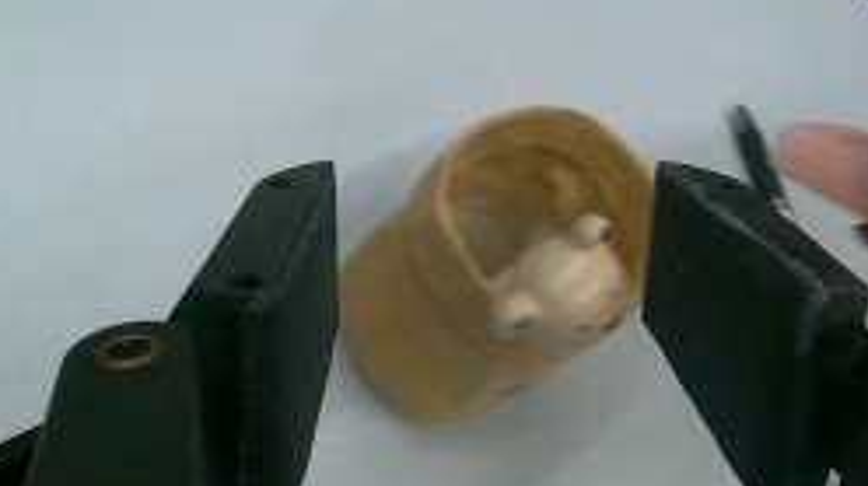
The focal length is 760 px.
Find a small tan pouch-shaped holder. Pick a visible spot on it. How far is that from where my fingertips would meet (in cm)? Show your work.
Where the fingertips would meet: pixel (512, 230), depth ≈ 11.2 cm
Small tan pouch-shaped holder: pixel (491, 295), depth ≈ 18.4 cm
Forward = object depth - fingertip depth = 18.4 - 11.2 = 7.2 cm
Right of the fingertips ≈ 0.1 cm
Down from the fingertips ≈ 1.7 cm
Distance = √(forward² + right² + down²) = √(7.2² + 0.1² + 1.7²) = 7.4 cm
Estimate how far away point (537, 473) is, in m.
0.255
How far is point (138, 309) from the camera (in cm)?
23.0
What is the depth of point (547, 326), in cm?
16.9
